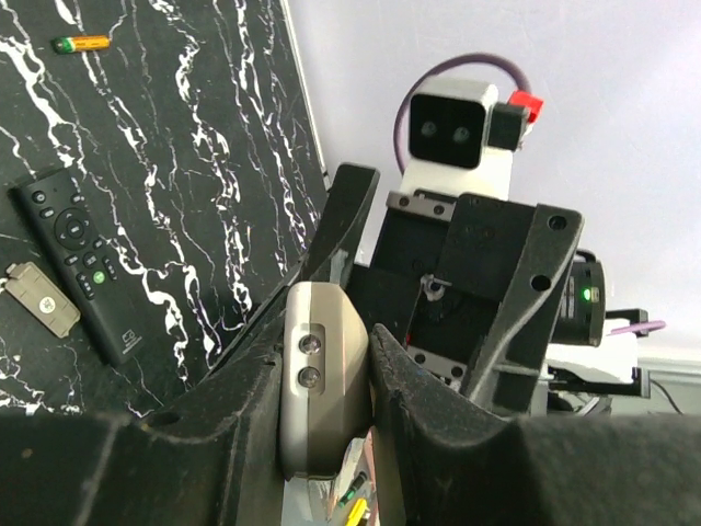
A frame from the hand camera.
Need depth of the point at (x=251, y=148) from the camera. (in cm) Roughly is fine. Approximately 56 cm.
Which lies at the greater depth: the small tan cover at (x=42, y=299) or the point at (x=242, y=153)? My answer is the point at (x=242, y=153).
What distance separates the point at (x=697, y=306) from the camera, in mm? Maybe 733 mm.
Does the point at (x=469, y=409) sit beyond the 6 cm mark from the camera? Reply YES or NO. YES
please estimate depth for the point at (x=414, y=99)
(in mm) Maybe 250 mm.
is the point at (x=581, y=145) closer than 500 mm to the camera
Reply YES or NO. NO
